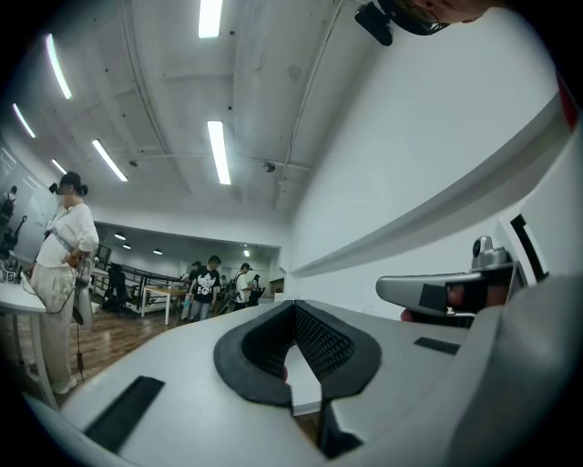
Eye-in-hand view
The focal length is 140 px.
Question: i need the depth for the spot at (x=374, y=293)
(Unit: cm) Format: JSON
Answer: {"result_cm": 89.6}

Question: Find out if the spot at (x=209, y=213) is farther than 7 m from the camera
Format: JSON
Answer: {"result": false}

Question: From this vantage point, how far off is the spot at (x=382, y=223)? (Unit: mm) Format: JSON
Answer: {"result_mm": 743}

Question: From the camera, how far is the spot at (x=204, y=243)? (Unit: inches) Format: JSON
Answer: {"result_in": 207.1}

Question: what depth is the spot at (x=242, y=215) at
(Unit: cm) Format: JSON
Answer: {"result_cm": 330.3}

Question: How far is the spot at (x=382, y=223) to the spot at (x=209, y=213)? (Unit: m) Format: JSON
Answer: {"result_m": 3.562}

